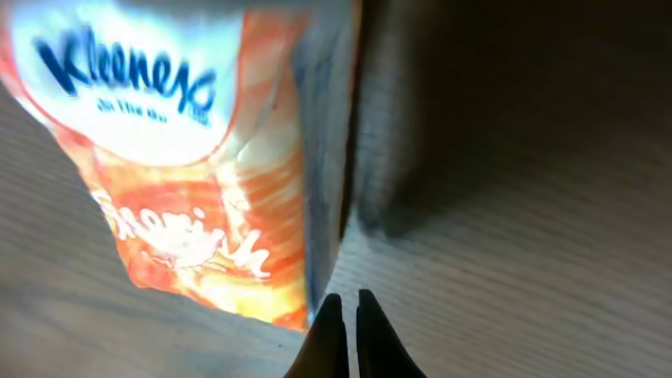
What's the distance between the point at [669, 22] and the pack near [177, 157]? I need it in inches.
I'd say 3.4 inches.
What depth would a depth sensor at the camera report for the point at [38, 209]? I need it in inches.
Its depth is about 5.0 inches.
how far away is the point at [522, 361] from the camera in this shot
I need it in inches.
4.8 inches or so.
